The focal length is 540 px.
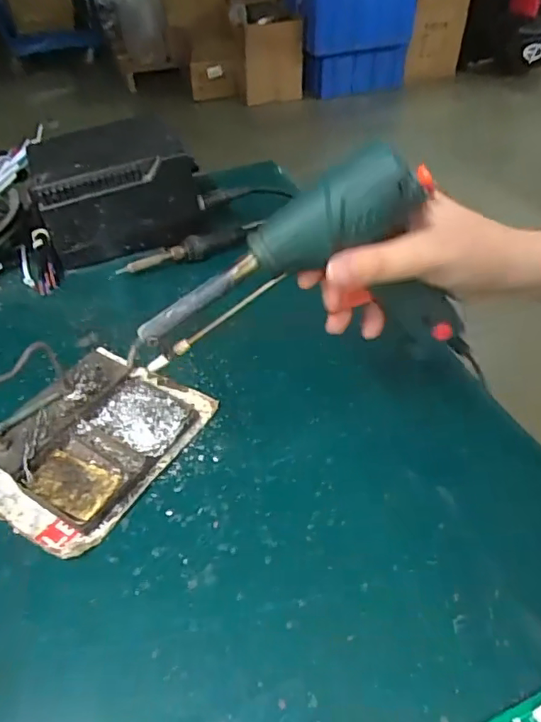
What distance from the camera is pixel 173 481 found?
0.355 meters

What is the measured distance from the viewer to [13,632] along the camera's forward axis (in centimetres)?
28.2

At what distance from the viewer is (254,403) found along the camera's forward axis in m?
0.405

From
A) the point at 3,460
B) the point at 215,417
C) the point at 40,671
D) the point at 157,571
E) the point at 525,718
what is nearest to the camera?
the point at 525,718

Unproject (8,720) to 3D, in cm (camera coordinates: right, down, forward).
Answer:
(-12.7, 17.5, 25.4)

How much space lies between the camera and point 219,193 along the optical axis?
21.72 inches

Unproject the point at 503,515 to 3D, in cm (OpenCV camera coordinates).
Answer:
(14.6, 9.7, 32.9)

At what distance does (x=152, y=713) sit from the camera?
10.10 inches

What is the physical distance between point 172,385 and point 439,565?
0.228 meters

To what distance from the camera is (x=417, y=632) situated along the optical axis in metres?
0.281

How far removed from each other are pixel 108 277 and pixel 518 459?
0.378 m

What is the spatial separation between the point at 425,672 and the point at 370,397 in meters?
0.189

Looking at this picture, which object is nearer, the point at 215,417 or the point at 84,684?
the point at 84,684

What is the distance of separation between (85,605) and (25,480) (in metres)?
0.090

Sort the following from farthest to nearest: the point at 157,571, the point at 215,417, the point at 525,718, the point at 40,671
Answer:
1. the point at 215,417
2. the point at 157,571
3. the point at 40,671
4. the point at 525,718

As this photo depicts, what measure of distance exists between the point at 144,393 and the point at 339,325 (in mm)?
159

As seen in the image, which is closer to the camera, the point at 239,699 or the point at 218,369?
the point at 239,699

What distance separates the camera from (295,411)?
0.400 meters

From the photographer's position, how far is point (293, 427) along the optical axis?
1.275 feet

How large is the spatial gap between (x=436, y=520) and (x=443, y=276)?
0.149 metres

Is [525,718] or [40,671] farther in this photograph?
[40,671]

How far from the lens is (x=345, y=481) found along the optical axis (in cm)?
35.0

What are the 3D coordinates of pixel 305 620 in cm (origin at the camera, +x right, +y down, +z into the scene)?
(1.9, 14.4, 28.9)
